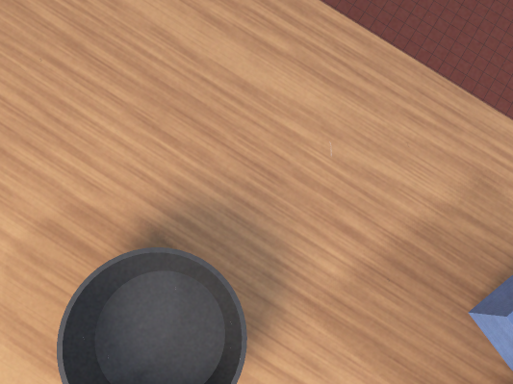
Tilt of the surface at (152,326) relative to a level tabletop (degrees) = 0
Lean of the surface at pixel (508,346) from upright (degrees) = 0
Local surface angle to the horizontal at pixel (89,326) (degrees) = 66
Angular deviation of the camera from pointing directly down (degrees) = 11
